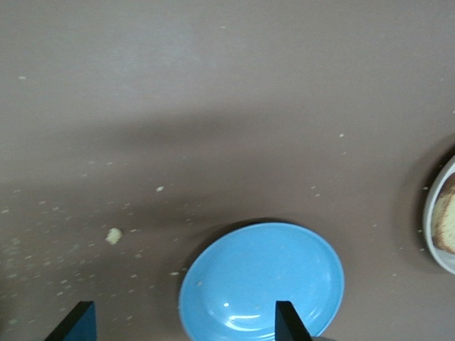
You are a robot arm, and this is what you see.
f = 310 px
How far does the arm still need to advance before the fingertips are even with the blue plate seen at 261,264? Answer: 199mm
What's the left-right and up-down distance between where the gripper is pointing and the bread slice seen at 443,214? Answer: 290mm right, then 19mm up
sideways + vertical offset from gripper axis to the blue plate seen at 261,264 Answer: 77mm right, then 42mm down
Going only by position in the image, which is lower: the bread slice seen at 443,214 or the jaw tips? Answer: the jaw tips
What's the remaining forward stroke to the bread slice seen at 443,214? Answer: 194mm
